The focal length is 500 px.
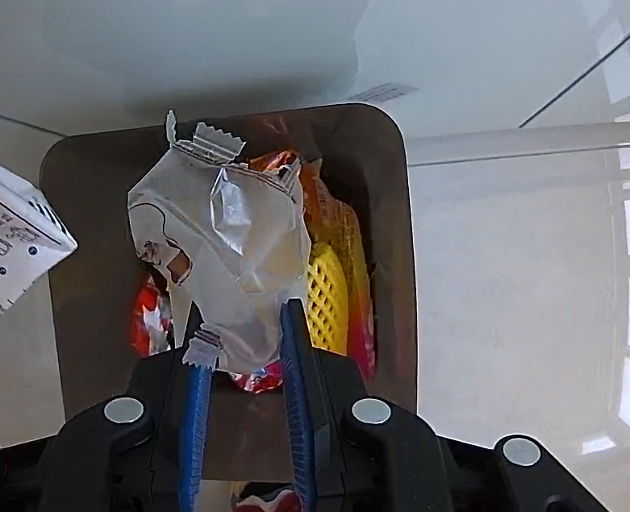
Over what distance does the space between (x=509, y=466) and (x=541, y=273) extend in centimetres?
52.5

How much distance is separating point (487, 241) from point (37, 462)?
53.3 cm

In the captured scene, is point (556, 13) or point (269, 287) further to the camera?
point (556, 13)

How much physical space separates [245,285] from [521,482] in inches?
2.72

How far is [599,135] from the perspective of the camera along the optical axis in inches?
20.26

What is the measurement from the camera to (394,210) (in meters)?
0.244

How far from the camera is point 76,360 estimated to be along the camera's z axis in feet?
0.822

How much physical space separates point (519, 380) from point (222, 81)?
485 millimetres

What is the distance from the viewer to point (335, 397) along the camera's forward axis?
3.54 inches

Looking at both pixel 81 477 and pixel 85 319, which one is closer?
pixel 81 477

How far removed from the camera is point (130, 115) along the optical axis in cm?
29.5

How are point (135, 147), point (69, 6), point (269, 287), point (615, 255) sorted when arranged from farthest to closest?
point (615, 255) > point (135, 147) > point (69, 6) > point (269, 287)

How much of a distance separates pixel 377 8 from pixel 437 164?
0.376 m

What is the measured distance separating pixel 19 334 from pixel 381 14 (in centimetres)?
68.9

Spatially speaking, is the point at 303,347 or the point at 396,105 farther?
the point at 396,105

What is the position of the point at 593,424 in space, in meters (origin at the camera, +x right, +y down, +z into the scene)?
(0.365, 0.224, 0.545)

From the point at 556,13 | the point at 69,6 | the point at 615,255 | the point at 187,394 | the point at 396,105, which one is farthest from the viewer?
the point at 615,255

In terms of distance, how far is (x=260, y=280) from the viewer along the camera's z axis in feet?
0.374

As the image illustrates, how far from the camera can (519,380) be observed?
1.798 feet

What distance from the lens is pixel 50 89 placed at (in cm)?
22.5

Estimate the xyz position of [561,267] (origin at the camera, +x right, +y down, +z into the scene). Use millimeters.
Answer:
(291, 20, 535)

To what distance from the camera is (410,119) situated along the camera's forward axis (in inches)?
15.66

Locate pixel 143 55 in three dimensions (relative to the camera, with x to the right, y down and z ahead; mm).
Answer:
(-76, -91, 202)
